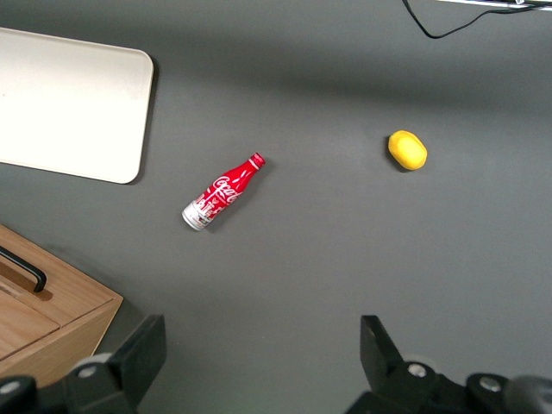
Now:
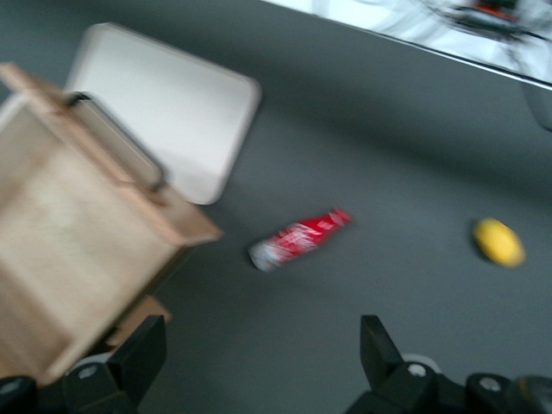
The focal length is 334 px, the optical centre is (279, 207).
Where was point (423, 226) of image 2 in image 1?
[339, 152]
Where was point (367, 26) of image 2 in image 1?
out of view
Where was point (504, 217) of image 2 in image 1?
[408, 125]
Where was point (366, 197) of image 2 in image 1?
[280, 137]
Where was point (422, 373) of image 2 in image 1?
on the gripper
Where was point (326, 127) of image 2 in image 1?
[227, 80]
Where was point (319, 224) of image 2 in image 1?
[240, 173]
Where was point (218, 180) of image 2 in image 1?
[136, 155]
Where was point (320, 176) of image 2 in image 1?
[232, 128]
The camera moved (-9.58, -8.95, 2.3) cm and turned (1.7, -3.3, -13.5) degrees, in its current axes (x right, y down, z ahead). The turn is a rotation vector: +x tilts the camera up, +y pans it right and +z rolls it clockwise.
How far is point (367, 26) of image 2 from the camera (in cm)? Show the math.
Match in image 1: out of view, so can't triangulate
Depth: about 63.6 cm
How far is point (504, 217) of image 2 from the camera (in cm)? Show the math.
Match in image 1: (408, 125)
Lens distortion: small
Without the rotation = (408, 125) rotated by (-1.7, 3.3, 13.5) degrees = (445, 169)
Disparity in x = 445 - 504 = -59 px
Pixels from centre = 445 - 279 = 166 px
Depth = (focal length * move right - pixels from centre * move ahead) / disparity = (334 * (-9.58) - 166 * 2.3) / (-59) = (-3199.72 - 381.8) / (-59) = -3581.52 / (-59) = 60.7 cm
